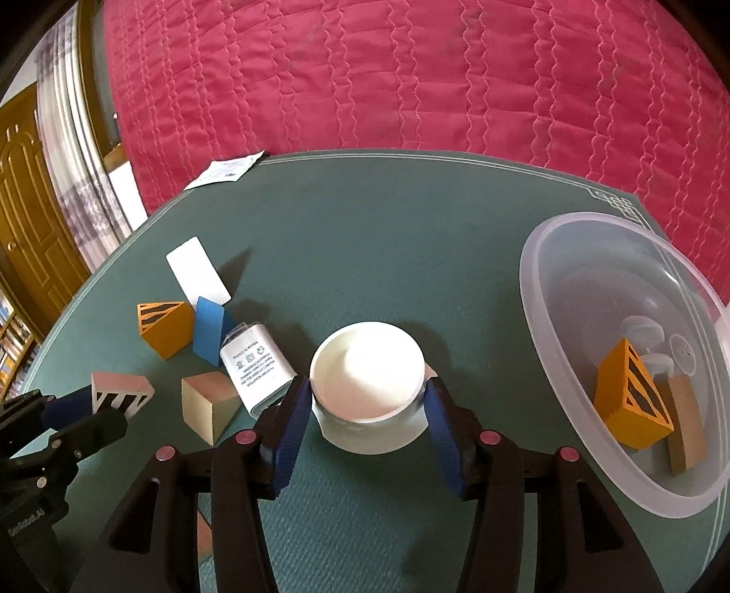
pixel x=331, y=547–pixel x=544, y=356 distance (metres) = 0.12
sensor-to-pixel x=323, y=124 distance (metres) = 0.39
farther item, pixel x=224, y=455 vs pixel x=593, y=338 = pixel x=593, y=338
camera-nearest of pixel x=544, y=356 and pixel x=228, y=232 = pixel x=544, y=356
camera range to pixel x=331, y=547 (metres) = 0.08
